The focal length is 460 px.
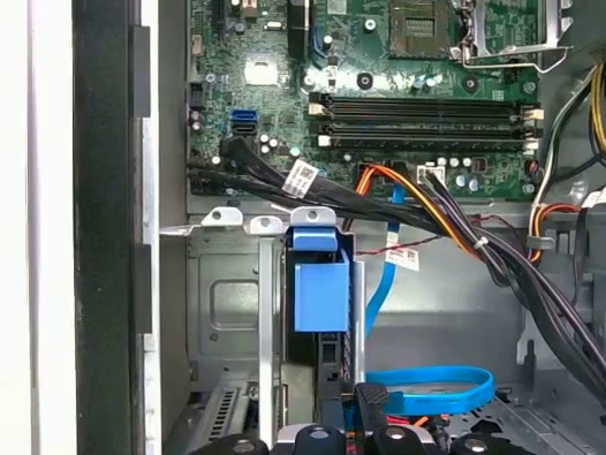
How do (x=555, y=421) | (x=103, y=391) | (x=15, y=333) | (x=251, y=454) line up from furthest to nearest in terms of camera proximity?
1. (x=15, y=333)
2. (x=555, y=421)
3. (x=103, y=391)
4. (x=251, y=454)

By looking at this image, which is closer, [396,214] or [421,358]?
[396,214]

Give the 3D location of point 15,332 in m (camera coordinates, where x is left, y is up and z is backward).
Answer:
(0.205, -0.075, -0.331)

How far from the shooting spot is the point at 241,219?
0.17 meters

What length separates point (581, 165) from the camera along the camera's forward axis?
329mm

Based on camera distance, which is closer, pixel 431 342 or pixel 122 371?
pixel 122 371

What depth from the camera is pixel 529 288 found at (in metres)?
0.24

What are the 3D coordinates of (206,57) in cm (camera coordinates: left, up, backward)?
(6.5, 11.6, -31.1)

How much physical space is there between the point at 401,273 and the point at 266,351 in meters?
0.18

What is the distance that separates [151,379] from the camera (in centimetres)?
16.5

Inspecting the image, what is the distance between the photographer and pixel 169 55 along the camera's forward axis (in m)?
0.26

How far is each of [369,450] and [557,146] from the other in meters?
0.29

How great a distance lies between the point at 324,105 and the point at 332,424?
0.22m

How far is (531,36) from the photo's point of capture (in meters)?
0.32

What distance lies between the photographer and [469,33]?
1.019 ft

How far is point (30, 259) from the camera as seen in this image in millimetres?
332

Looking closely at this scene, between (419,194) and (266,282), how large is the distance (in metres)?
0.13

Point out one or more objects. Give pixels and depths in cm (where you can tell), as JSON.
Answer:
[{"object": "blue flat cable", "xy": [444, 403]}, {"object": "disk", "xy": [320, 297], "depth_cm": 17.5}]
